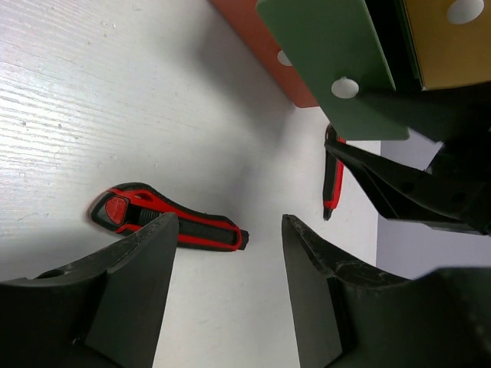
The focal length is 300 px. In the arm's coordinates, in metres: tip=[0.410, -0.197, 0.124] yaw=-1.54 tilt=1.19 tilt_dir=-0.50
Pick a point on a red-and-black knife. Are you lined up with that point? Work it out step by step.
Red-and-black knife: at (126, 206)
Going straight down, the gripper lands at: (128, 214)
Offset right in the image ~ -0.002 m
Offset up in the image ~ 0.005 m
Image right, in the arm's axes = (cos(yaw), sin(yaw)) = (cos(-1.54), sin(-1.54)) = (0.031, -1.000)
Image up, in the arm's axes = (-sin(yaw), cos(yaw)) = (1.000, 0.031)
Move = offset right * image right + offset up * image up = -0.002 * (0.031, -1.000) + 0.005 * (1.000, 0.031) = (0.005, 0.002) m
Goal = tip + move = (0.410, -0.197) + (0.005, 0.002) = (0.415, -0.195) m
Distance to move = sqrt(0.005**2 + 0.002**2) = 0.005 m
Lined up (within 0.02 m)? 0.005 < 0.02, so yes
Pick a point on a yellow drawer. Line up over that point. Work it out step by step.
Yellow drawer: at (453, 51)
Going straight down, the gripper lands at: (128, 214)
Offset right in the image ~ 0.203 m
Offset up in the image ~ 0.141 m
Image right, in the arm's axes = (cos(yaw), sin(yaw)) = (cos(-1.54), sin(-1.54)) = (0.031, -1.000)
Image up, in the arm's axes = (-sin(yaw), cos(yaw)) = (1.000, 0.031)
Move = offset right * image right + offset up * image up = 0.203 * (0.031, -1.000) + 0.141 * (1.000, 0.031) = (0.147, -0.199) m
Goal = tip + move = (0.410, -0.197) + (0.147, -0.199) = (0.557, -0.396) m
Distance to move = sqrt(0.147**2 + (-0.199)**2) = 0.247 m
Lined up to begin with (within 0.02 m)? 0.247 >= 0.02, so no
